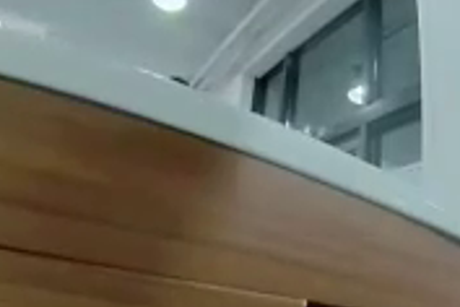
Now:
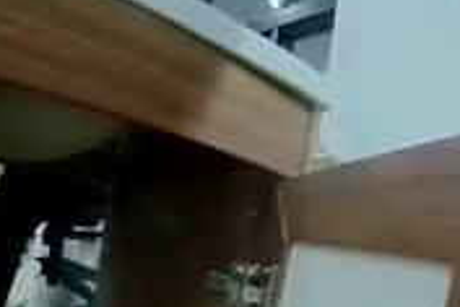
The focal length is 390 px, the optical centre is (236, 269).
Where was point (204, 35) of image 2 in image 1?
[452, 233]
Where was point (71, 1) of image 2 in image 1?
[375, 226]
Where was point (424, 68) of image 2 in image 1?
out of view
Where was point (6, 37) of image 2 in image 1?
[340, 269]
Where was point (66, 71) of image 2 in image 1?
[377, 290]
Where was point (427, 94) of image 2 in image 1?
out of view
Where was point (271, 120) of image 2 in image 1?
out of view
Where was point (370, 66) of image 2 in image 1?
out of view
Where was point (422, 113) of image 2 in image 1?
out of view
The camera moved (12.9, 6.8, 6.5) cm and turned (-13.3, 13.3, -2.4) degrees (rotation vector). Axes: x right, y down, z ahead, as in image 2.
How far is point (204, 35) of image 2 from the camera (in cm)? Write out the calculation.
Same point in image 1: (452, 233)
Lens distortion: too large to triangulate
Depth: about 24.8 cm
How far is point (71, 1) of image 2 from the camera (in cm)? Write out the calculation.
Same point in image 1: (375, 226)
Lens distortion: too large to triangulate
Depth: about 18.8 cm
